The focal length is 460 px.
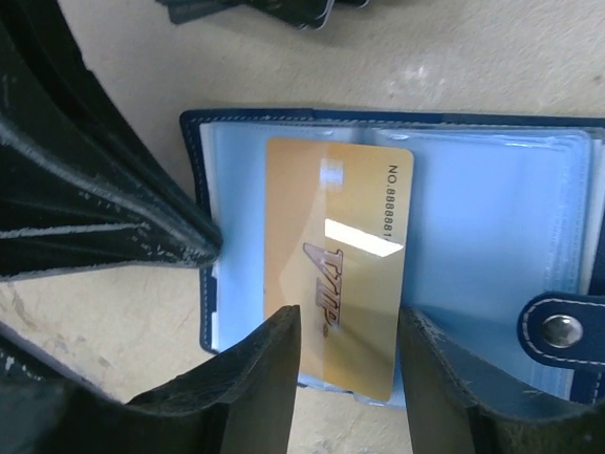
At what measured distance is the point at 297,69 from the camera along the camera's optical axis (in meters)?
0.163

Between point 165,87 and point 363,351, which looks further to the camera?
point 165,87

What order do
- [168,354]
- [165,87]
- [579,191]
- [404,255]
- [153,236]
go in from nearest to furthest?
[579,191] → [404,255] → [153,236] → [165,87] → [168,354]

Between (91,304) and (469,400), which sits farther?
(91,304)

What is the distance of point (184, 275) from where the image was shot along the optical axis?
0.211 meters

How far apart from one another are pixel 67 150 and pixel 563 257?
0.140 metres

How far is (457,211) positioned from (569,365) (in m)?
0.055

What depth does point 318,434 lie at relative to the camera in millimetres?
188

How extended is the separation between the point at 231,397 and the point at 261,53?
0.132 meters

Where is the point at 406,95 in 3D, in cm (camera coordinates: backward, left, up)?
(-14.4, -3.3, 4.2)

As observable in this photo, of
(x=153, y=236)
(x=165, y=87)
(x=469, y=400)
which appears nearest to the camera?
(x=469, y=400)

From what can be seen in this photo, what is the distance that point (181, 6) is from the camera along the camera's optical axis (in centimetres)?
18.3

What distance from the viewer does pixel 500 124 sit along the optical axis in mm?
129

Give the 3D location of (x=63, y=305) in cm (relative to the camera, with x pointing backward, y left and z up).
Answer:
(-26.4, 13.1, -4.4)

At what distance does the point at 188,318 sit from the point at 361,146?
0.398 feet

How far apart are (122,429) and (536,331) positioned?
0.118m

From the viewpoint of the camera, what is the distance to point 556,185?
0.122 metres

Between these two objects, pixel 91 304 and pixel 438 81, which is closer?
pixel 438 81

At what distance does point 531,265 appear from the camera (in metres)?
0.129

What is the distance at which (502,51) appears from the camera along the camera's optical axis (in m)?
0.127

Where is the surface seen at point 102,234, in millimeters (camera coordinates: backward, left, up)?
(-163, 68, -3)

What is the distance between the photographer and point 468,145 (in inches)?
5.20

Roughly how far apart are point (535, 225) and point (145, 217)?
0.405ft
